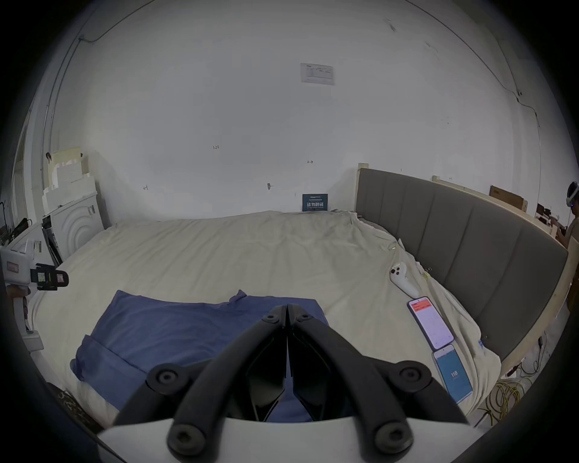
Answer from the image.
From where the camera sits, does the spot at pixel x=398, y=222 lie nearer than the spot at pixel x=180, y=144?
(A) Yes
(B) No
A

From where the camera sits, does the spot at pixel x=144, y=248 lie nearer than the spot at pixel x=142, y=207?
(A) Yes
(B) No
A

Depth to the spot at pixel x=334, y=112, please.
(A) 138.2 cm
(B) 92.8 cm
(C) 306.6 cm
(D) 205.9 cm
B

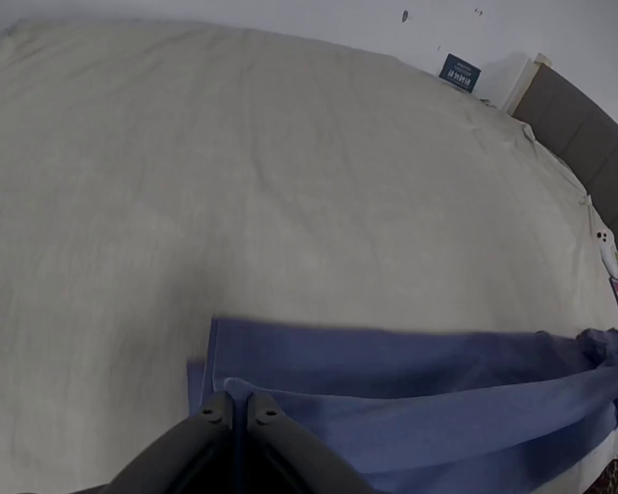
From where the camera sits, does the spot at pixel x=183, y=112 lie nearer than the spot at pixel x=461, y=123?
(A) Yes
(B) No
A

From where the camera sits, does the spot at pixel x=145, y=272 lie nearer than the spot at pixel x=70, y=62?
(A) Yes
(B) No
A

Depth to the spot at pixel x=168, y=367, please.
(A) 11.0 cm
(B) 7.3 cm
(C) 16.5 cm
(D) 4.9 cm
C

